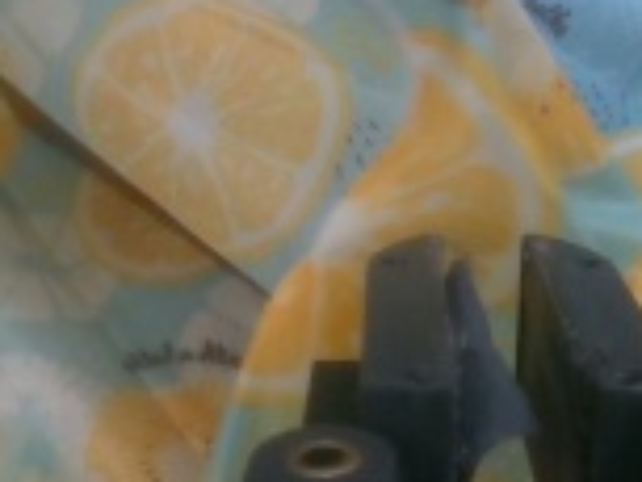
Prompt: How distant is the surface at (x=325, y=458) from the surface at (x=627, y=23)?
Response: Approximately 0.16 m.

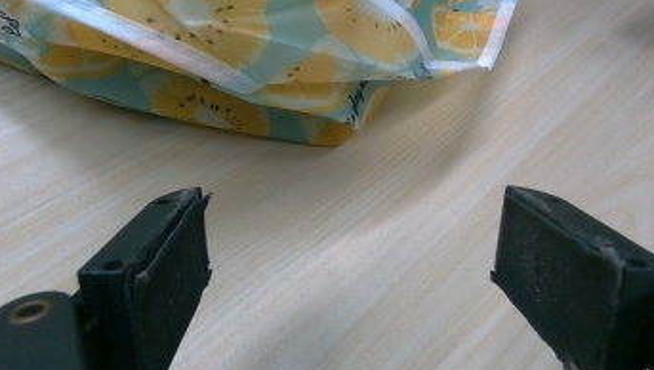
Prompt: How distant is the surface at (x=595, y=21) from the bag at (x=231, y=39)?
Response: Approximately 0.27 m.

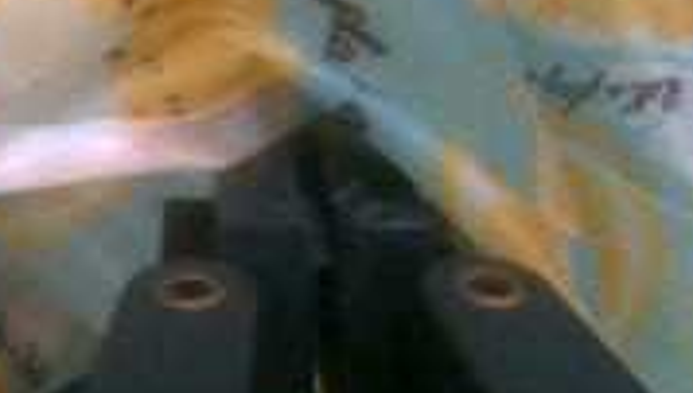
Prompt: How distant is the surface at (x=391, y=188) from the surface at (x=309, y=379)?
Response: Approximately 0.02 m.

